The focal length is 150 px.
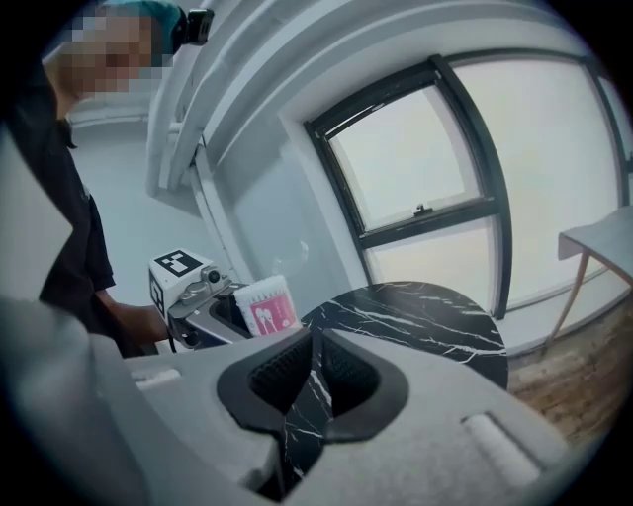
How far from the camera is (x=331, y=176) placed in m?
0.86

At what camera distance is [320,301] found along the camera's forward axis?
95.0cm

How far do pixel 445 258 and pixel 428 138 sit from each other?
726 millimetres

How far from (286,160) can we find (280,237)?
45.2 centimetres

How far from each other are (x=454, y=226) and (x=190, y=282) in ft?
3.69

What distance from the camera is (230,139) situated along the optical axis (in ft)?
2.76

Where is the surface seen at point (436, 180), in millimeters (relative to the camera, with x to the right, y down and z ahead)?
(684, -432, 672)

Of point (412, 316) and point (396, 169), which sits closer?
point (412, 316)

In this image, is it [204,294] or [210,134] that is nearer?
[204,294]

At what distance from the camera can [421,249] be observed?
2.768ft

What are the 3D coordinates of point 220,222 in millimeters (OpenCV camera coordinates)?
(-646, -216, 878)

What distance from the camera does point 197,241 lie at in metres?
1.11

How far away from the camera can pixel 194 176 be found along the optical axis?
2.795 ft

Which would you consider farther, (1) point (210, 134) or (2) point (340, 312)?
(1) point (210, 134)

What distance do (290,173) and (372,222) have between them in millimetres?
604

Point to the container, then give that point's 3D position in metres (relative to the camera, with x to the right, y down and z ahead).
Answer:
(267,304), at (-0.043, 0.042, 0.120)

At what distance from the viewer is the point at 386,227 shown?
2.915 ft

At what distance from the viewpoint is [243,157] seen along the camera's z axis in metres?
0.84
